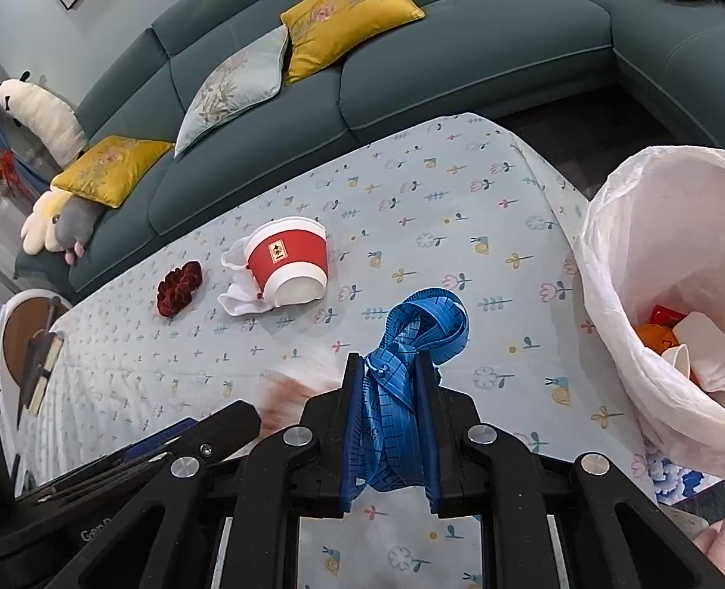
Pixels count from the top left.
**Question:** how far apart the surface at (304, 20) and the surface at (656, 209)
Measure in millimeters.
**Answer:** 1120 millimeters

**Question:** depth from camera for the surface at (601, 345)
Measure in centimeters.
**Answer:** 20.2 centimeters

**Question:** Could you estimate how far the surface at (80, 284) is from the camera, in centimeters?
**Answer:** 122.9 centimeters

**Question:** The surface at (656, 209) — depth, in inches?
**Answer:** 9.6 inches

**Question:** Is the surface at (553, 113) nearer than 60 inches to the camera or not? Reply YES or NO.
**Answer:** YES

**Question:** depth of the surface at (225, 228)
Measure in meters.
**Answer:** 0.527 meters

